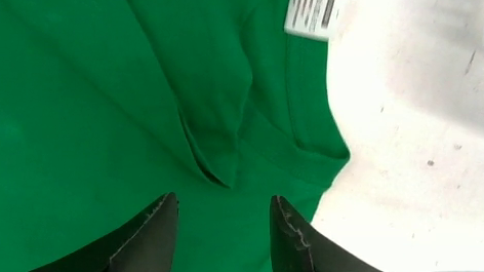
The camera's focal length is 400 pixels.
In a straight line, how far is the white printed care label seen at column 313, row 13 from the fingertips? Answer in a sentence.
Right now, the white printed care label seen at column 313, row 13 is 13.7 cm from the gripper tips.
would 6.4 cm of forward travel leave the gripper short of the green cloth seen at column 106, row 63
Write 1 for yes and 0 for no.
1
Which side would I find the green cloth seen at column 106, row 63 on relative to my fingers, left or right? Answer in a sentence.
For alignment with the green cloth seen at column 106, row 63, the direction of travel is left.
